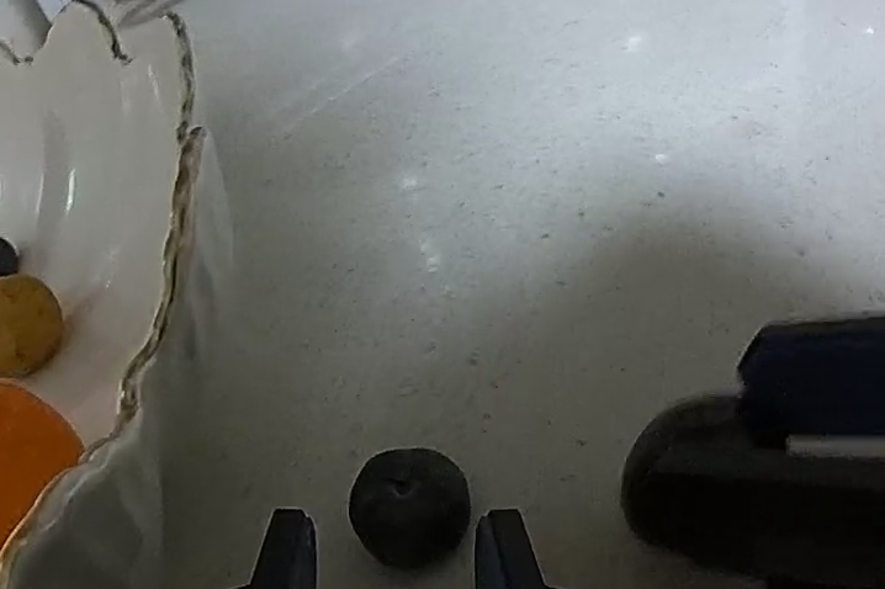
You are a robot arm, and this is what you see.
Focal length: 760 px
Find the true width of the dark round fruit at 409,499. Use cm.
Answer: 2.2 centimetres
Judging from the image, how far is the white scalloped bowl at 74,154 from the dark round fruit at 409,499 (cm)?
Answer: 14.5 centimetres
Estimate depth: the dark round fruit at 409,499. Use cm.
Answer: 13.2 centimetres
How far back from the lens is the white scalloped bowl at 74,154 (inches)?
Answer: 8.0 inches
